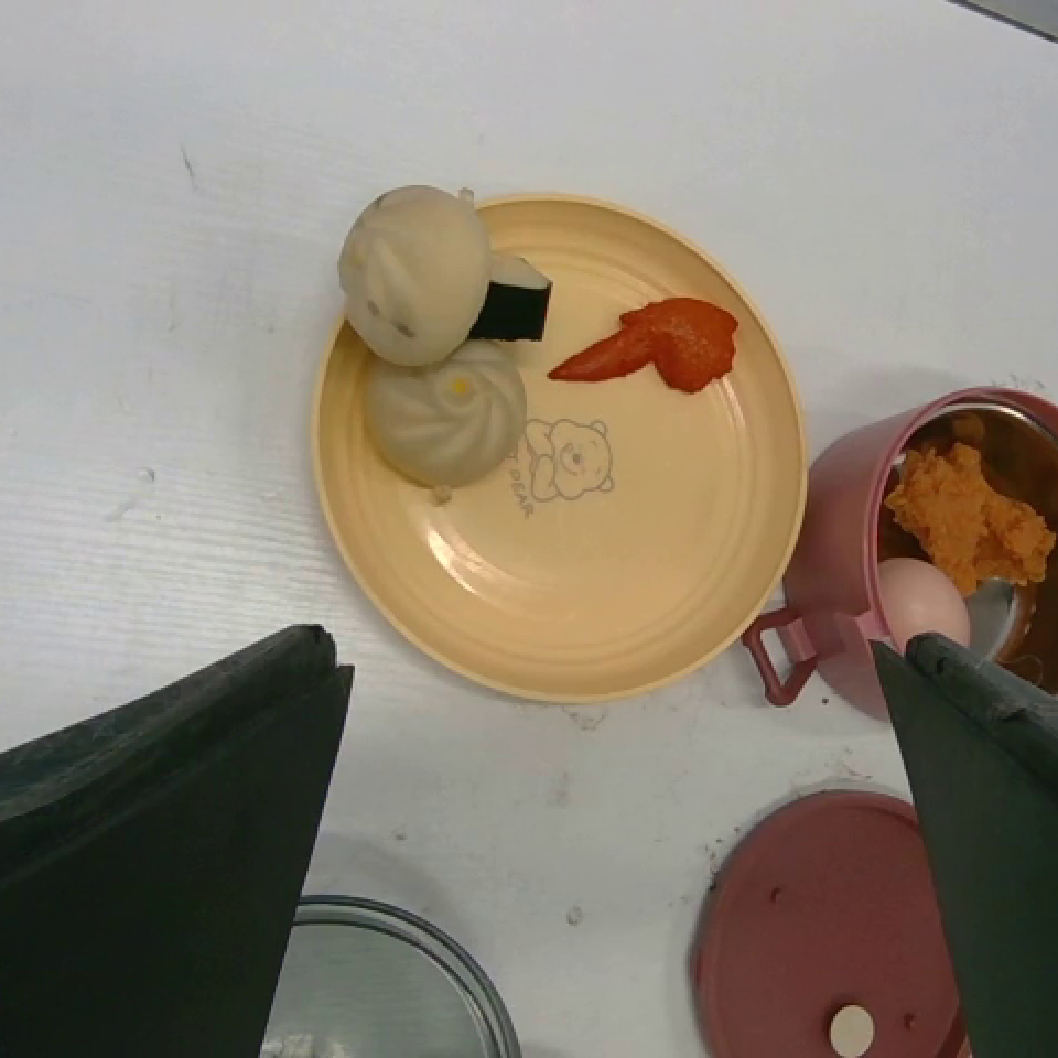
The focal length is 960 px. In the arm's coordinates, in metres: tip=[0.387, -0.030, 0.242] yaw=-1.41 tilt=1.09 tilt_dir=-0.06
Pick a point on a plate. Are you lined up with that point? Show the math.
Plate: pixel (600, 642)
Going straight down, the gripper lands at: (405, 673)
Offset right in the image ~ 0.075 m
Offset up in the image ~ 0.014 m
Image right, in the arm's axes = (cos(yaw), sin(yaw)) = (cos(-1.41), sin(-1.41)) = (0.160, -0.987)
Image up, in the arm's axes = (-sin(yaw), cos(yaw)) = (0.987, 0.160)
Move = offset right * image right + offset up * image up = 0.075 * (0.160, -0.987) + 0.014 * (0.987, 0.160) = (0.026, -0.072) m
Goal = tip + move = (0.387, -0.030) + (0.026, -0.072) = (0.413, -0.102) m
Distance to move = sqrt(0.026**2 + (-0.072)**2) = 0.077 m
Lined up (within 0.02 m)? 0.077 >= 0.02, so no
